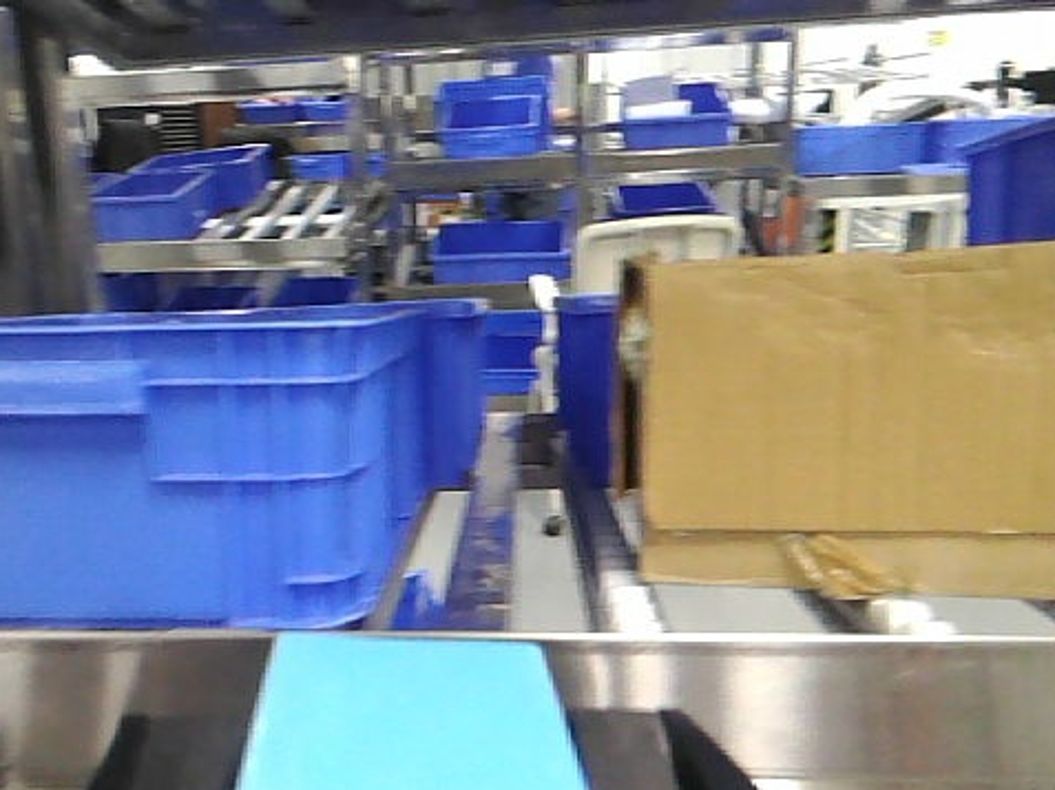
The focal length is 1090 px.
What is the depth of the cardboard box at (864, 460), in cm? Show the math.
Physical size ≈ 19.0 cm
Edges: (864, 253), (864, 596)
Size in the image = 596 − 253 = 343 px
Depth = focal length × physical size ÷ size in the image = 1090 × 19.0 ÷ 343 = 60.4 cm
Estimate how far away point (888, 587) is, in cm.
61.8
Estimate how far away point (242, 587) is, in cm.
57.1
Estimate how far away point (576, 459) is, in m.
1.03
